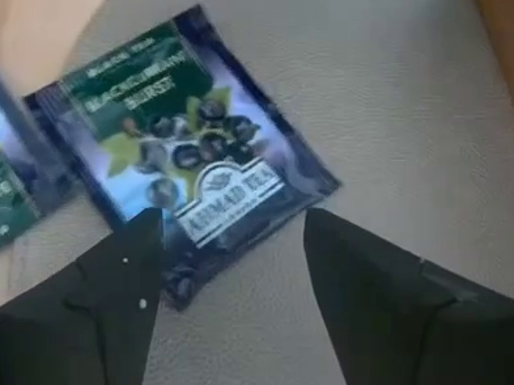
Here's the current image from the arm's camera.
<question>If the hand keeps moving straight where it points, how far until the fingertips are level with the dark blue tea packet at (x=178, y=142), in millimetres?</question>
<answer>27</answer>
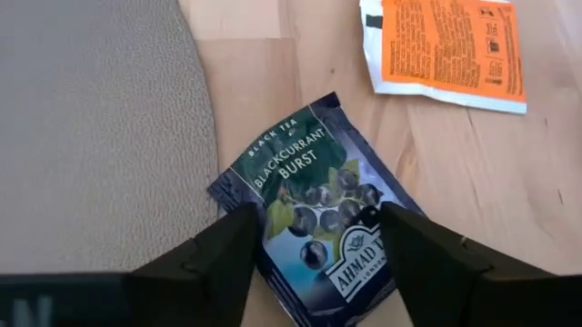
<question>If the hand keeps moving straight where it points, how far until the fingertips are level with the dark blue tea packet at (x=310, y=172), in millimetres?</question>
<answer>5</answer>
